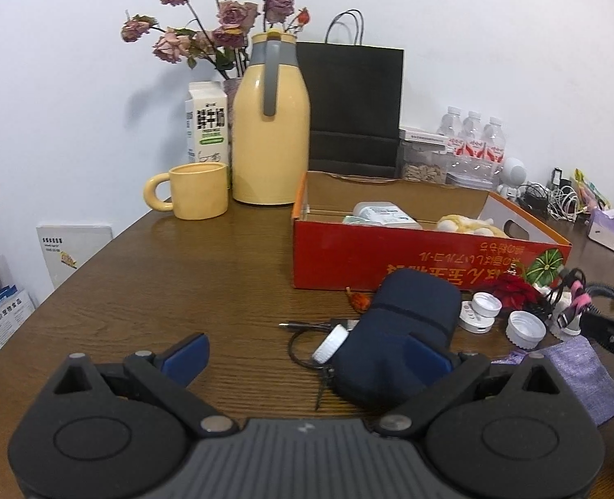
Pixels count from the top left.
How much depth separates the navy zip pouch at (407, 317) from the yellow jug at (270, 138)?
1) 38.6 centimetres
2) 55.5 centimetres
3) 26.8 centimetres
4) 18.7 centimetres
Answer: 3
Depth-wise, which is further back, the red cardboard box at (391, 255) or the spot at (393, 360)?
1) the spot at (393, 360)
2) the red cardboard box at (391, 255)
Answer: 2
Which one is less deep in the scene, the spot at (94, 160) or the spot at (164, 365)?
1) the spot at (164, 365)
2) the spot at (94, 160)
Answer: 1
How far is the spot at (274, 266) from me, looking through this camera?
1) 33.2 centimetres
2) 120.3 centimetres
3) 78.4 centimetres
4) 51.0 centimetres
Answer: 1
Compare the depth of the spot at (518, 362) and the spot at (115, 59); which is closer to the camera?
1) the spot at (115, 59)
2) the spot at (518, 362)
Answer: 2
Tell me the distance from the camera to the spot at (469, 317).
1) 24.0 centimetres
2) 13.7 centimetres
3) 41.9 centimetres
Answer: 1
